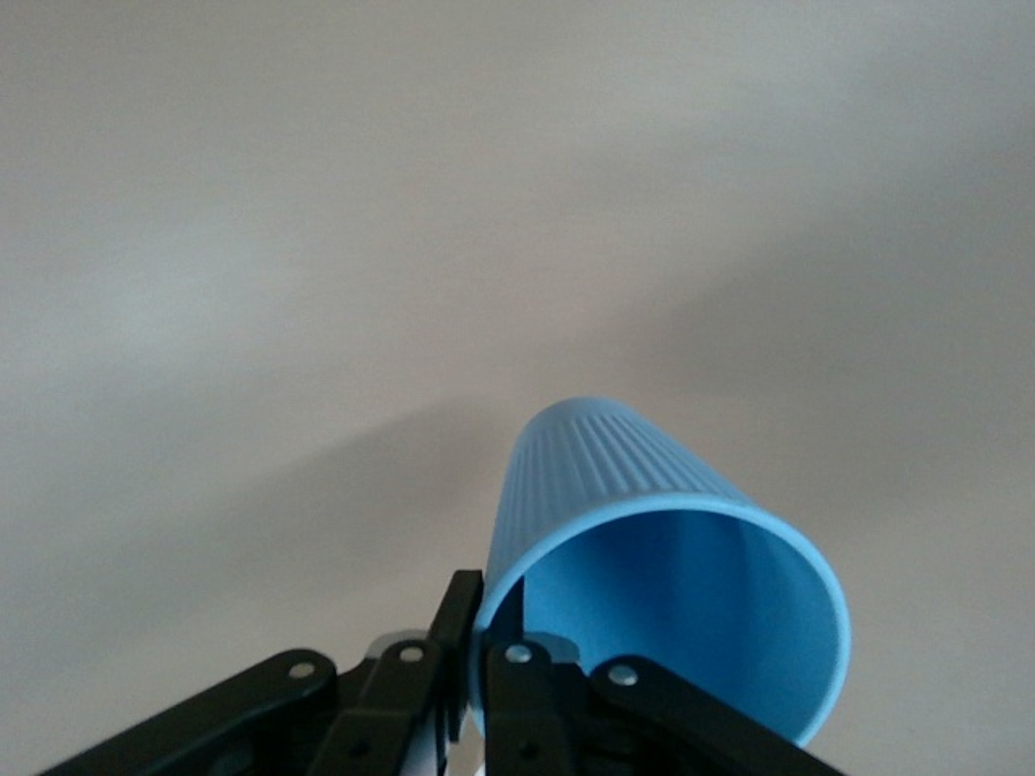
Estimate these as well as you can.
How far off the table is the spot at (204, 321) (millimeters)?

roughly 0 mm

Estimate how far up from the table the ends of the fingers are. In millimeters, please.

roughly 200 mm

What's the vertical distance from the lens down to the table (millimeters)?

roughly 344 mm

